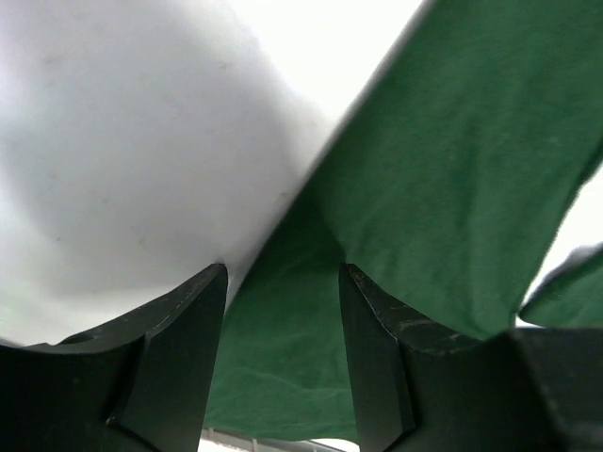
I want to know how far pixel (432, 243) is from the green t-shirt at (452, 188). Answer in inches. Roughly is fine. Just the number. Answer: 1
I want to know how far pixel (213, 125) is from pixel (545, 347). Answer in inches. Roughly is fine. Just the number. Answer: 4
I want to know how far pixel (167, 68) is from pixel (165, 408). Answer in inches. Roughly is fine. Just the number. Answer: 3
I want to know how far pixel (263, 437) is from pixel (396, 268). Answer in inches. Roughly is fine. Just the number. Answer: 8
